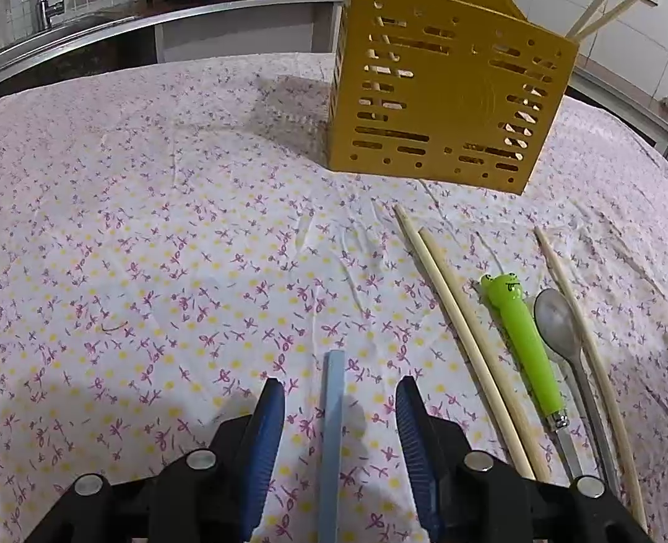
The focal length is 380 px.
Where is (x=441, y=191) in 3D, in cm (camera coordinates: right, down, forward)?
(7.4, -5.6, 25.5)

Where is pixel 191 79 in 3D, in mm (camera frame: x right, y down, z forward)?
(-151, -207, 352)

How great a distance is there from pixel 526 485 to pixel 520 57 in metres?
0.24

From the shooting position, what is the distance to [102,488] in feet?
0.20

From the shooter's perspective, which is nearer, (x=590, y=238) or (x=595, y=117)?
(x=590, y=238)

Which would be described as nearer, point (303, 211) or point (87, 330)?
point (87, 330)

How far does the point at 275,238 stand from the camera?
207mm

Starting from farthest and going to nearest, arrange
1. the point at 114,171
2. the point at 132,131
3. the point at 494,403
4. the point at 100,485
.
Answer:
1. the point at 132,131
2. the point at 114,171
3. the point at 494,403
4. the point at 100,485

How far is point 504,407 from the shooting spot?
153 millimetres

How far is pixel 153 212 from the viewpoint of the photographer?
0.687 feet

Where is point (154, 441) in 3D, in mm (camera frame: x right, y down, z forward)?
(-69, 64, 125)

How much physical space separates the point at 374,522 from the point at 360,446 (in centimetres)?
3.1

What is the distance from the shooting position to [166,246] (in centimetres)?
19.3

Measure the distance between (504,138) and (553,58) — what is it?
0.07 metres

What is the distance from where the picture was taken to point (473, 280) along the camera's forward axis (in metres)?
0.20

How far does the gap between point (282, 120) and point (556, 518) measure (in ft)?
1.04

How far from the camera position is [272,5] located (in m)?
0.92

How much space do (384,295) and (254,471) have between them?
0.408 ft

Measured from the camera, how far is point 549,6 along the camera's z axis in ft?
3.92

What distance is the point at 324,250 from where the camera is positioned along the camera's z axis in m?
0.20

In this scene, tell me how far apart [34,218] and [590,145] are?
582 millimetres

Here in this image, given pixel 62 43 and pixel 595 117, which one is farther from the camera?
pixel 62 43

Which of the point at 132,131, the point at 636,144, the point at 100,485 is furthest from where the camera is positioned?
the point at 636,144
